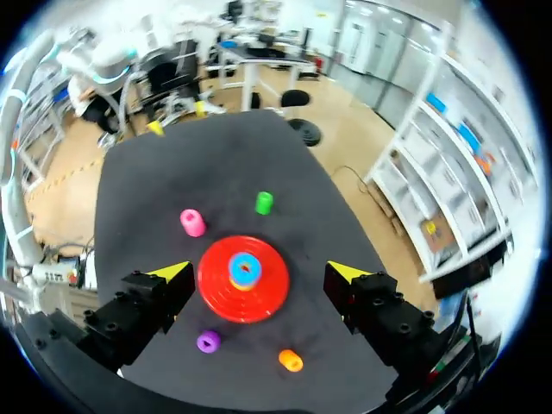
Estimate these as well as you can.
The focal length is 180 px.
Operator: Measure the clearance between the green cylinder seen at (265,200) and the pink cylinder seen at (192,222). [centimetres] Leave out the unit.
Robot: 11.8
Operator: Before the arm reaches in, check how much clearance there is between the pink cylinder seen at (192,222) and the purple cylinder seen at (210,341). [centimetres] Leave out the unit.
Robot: 18.9
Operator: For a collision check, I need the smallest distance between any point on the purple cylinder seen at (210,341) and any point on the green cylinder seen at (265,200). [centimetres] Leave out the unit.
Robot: 26.5
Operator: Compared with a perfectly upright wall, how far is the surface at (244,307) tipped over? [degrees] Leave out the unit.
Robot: 88
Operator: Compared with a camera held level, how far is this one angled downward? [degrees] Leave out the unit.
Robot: 58
